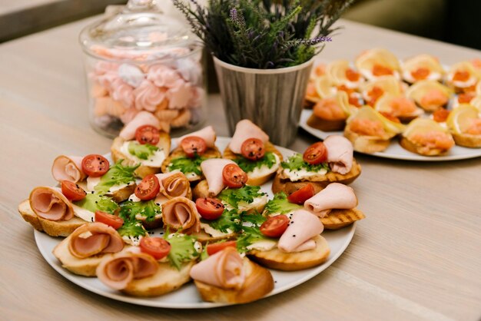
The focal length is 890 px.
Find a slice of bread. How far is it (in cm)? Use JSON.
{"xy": [293, 257], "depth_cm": 79.5}
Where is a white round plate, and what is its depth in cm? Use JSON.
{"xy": [189, 289], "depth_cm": 77.7}
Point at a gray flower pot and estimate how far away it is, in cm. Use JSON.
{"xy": [264, 97], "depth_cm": 98.4}
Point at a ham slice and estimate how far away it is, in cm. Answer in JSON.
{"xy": [125, 269], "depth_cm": 77.0}
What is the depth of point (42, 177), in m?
0.977
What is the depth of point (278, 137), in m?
1.022
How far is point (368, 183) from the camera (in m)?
0.963
